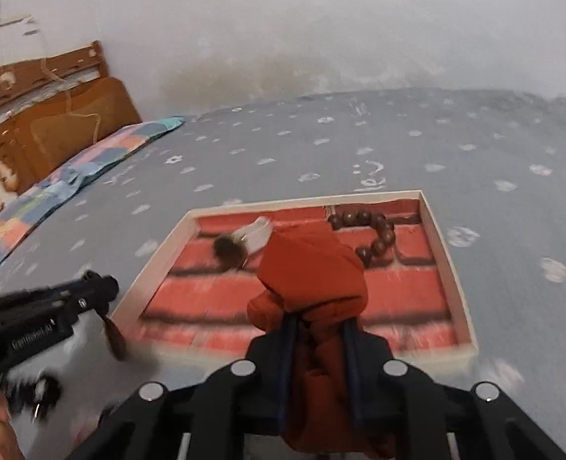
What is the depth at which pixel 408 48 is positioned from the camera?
3.523ft

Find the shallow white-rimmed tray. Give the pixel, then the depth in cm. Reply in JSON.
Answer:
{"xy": [445, 253], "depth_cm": 25.2}

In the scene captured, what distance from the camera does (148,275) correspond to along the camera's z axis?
1.112ft

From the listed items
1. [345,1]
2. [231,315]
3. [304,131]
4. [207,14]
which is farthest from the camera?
[207,14]

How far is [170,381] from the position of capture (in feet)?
0.764

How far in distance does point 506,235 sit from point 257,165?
19.73 inches

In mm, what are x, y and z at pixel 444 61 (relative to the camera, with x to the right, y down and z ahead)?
(694, -756, 1056)

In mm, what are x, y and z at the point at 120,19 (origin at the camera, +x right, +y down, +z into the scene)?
(-952, -1158, 1215)

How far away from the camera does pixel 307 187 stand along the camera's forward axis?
1.667ft

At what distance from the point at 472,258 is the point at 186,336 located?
0.306 metres

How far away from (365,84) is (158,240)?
115.9 centimetres

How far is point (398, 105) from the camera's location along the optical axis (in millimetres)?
897

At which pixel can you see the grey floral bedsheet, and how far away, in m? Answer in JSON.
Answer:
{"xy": [539, 213], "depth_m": 0.304}

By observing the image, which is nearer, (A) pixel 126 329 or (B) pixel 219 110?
(A) pixel 126 329

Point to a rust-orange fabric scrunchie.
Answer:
(312, 273)

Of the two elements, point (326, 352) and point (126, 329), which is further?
point (126, 329)

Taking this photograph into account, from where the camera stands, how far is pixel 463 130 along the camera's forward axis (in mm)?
622

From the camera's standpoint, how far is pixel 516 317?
200 mm

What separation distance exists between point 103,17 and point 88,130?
765 millimetres

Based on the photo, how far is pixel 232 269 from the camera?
13.89 inches
